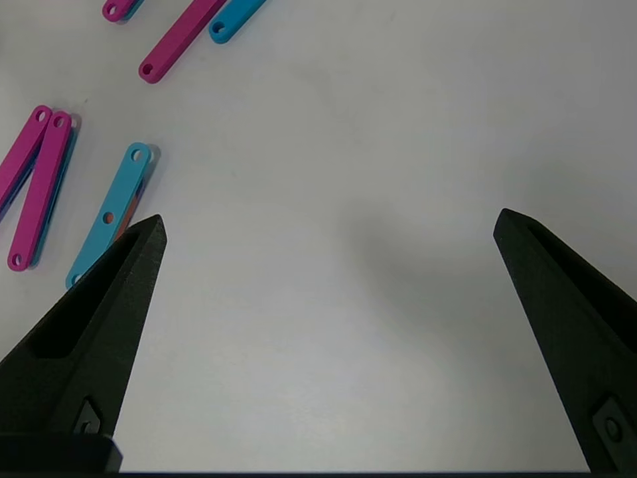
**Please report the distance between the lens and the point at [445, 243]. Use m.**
0.261

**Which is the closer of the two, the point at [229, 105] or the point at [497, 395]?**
point at [497, 395]

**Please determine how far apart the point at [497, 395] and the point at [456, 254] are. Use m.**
0.081

